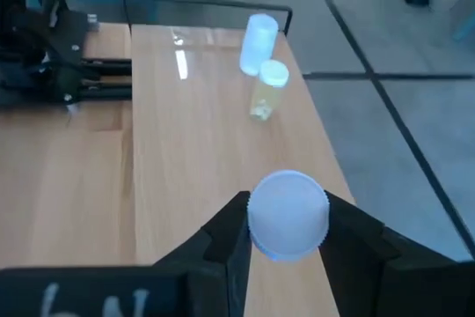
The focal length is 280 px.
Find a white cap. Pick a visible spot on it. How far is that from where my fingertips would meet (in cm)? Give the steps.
Where the fingertips would meet: pixel (285, 203), depth ≈ 10.9 cm
White cap: pixel (287, 216), depth ≈ 9.0 cm
Forward = object depth - fingertip depth = 9.0 - 10.9 = -1.9 cm
Right of the fingertips ≈ -0.1 cm
Down from the fingertips ≈ 0.1 cm
Total distance = √(forward² + right² + down²) = √((-1.9)² + (-0.1)² + 0.1²) = 1.9 cm
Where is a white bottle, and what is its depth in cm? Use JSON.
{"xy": [259, 41], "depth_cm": 30.4}
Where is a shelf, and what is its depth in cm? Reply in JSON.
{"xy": [179, 132], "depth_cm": 27.3}
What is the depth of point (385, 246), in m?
0.064
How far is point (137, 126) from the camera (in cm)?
26.7
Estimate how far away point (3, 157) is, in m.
0.368
